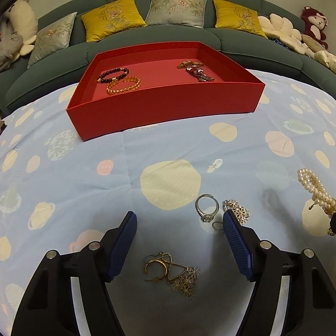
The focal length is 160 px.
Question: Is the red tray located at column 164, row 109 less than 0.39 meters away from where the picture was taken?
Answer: yes

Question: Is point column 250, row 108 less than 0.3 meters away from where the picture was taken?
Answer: yes

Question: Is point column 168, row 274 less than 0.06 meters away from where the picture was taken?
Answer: no

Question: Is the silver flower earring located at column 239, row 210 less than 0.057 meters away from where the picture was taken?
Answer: no

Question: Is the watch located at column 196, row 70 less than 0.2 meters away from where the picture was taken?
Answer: no

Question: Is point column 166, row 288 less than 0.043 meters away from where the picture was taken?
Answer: no

